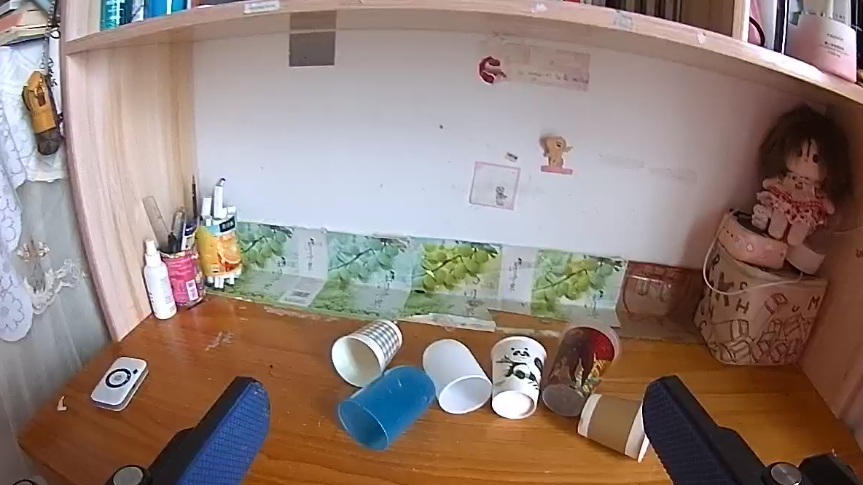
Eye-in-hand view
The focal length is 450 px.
Q: Teleop here, how wide is the blue plastic cup seen at <387, 406> so I can set the jaws?
[A] 11.6 centimetres
[B] 6.7 centimetres
A: B
Q: Find the depth of the white gadget.
[A] 70.1 centimetres
[B] 46.1 centimetres
A: B
Q: What is the distance between the panda cup seen at <518, 375> and the blue plastic cup seen at <387, 406>, measured point to point?
[A] 3.7 centimetres
[B] 15.9 centimetres
[C] 7.7 centimetres
[D] 1.8 centimetres
A: B
